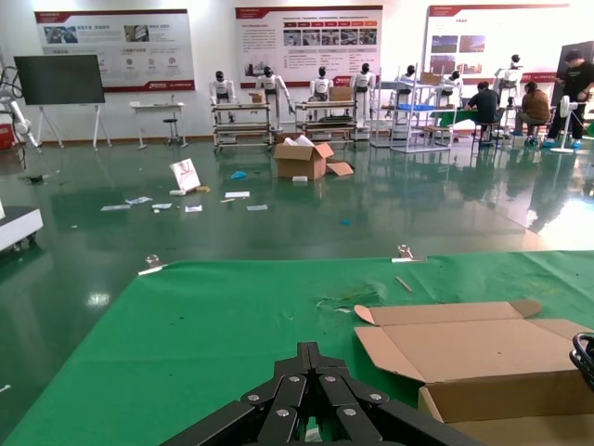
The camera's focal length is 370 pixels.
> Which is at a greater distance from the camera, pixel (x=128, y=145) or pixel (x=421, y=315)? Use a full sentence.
Between pixel (x=128, y=145) and pixel (x=421, y=315), the object deeper in the scene is pixel (x=128, y=145).
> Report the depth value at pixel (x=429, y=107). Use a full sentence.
The camera is separated from pixel (x=429, y=107) by 5.04 m.
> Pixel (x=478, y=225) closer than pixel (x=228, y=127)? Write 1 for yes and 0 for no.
1
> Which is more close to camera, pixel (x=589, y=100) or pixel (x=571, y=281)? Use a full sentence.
In the comparison between pixel (x=589, y=100) and pixel (x=571, y=281), the closer to the camera is pixel (x=571, y=281).
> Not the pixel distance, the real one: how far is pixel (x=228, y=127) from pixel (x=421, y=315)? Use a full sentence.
A straight line from pixel (x=228, y=127) to pixel (x=421, y=315) would be 5.11 m long.
